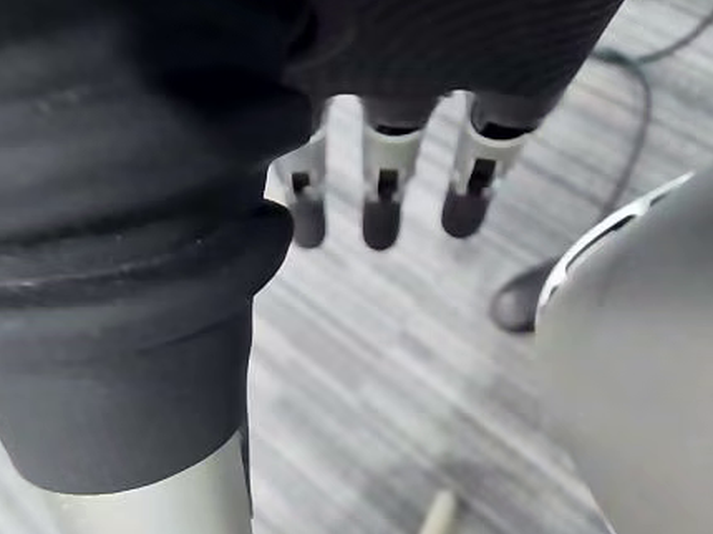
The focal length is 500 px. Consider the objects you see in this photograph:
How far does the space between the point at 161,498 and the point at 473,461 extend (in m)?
0.57

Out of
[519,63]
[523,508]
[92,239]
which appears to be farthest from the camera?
[523,508]

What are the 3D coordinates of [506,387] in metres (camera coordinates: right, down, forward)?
(0.174, 0.140, 0.570)

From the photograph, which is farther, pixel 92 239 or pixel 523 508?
pixel 523 508

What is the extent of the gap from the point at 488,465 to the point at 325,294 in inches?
11.49

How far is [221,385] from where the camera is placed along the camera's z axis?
0.217 ft

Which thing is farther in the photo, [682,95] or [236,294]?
[682,95]

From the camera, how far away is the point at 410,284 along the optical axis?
62.6 cm

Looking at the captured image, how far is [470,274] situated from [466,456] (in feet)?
0.71

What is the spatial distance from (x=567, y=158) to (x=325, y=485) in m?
0.50

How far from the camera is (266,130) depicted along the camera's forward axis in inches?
2.18

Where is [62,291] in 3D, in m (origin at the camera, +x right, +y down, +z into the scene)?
(-0.030, 0.003, 0.051)

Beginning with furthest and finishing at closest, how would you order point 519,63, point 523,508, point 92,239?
point 523,508 > point 519,63 > point 92,239

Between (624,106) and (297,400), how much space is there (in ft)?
1.74

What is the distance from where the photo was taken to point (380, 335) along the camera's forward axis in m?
0.63

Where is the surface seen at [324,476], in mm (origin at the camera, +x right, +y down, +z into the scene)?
(-43, 272, 632)

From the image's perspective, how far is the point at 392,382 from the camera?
0.62m

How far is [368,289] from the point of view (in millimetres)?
646

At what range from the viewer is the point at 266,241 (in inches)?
2.49

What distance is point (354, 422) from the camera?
2.062 ft

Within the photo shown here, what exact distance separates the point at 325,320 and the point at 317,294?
38mm

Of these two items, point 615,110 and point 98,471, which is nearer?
point 98,471

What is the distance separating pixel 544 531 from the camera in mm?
534
